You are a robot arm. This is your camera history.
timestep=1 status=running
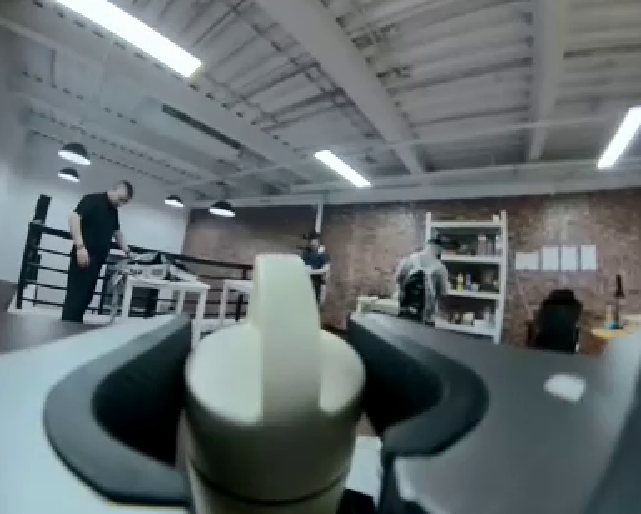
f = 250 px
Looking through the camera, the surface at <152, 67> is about 1.79 m away.
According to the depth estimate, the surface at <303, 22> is 1.21 m from the camera.
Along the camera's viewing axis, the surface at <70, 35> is 1.00 m out.
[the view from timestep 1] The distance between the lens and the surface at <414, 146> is 3.10 m.
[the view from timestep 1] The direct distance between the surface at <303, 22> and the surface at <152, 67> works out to 1.88 m.
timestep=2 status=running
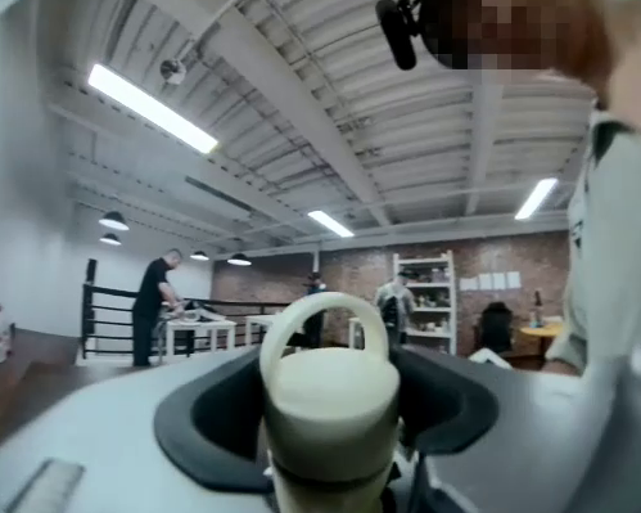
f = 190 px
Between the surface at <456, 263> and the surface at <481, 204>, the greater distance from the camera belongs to the surface at <456, 263>.
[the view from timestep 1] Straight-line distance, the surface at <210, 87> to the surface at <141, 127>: 2.06 m.
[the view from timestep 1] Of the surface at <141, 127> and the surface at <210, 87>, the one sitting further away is the surface at <141, 127>.
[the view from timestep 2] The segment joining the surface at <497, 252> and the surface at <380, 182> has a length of 2.69 m.
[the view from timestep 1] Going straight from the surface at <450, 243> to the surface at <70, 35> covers 5.02 m.
